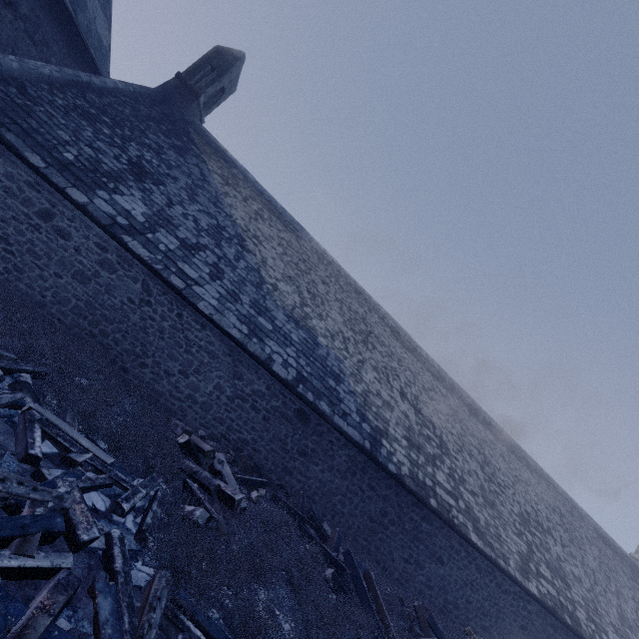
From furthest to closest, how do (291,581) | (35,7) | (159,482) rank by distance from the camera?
(35,7) > (291,581) > (159,482)

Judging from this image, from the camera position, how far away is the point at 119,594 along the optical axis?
330 cm

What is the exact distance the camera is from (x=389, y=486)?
33.6ft

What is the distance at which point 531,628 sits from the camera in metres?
11.8

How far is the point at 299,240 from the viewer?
50.1ft

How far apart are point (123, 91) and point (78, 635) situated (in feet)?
50.1

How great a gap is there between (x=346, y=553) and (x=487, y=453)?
11.7 metres

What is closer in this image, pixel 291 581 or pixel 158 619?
pixel 158 619

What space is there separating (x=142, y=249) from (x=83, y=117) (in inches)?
203

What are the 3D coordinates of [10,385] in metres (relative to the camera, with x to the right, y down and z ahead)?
(-4.75, 1.02, 4.91)

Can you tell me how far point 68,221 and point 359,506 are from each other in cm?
1130

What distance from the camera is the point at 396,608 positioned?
7.82 metres

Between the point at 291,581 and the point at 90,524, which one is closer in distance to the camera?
the point at 90,524

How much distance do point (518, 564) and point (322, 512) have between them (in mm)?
8473

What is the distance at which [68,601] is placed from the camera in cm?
292

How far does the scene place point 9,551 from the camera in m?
2.88

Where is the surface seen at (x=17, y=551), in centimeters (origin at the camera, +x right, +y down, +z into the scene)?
(-275, 211, 290)

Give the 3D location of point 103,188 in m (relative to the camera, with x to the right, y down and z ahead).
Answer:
(-5.81, -3.53, 8.59)

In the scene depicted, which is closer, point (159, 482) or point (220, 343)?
point (159, 482)

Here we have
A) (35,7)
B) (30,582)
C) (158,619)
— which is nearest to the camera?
(30,582)

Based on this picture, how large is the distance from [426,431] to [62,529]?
40.1ft

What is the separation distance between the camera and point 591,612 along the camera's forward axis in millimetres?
13773

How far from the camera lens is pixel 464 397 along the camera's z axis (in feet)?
61.0
